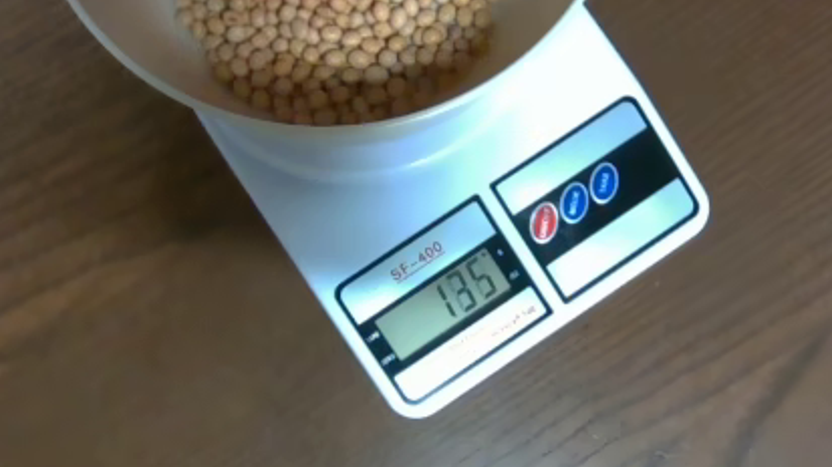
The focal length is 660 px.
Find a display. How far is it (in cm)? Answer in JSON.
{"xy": [450, 298], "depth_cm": 25.3}
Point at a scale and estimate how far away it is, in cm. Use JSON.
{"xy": [460, 248], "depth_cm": 25.3}
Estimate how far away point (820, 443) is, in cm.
26.8
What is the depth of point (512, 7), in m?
0.23
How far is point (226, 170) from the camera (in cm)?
27.5
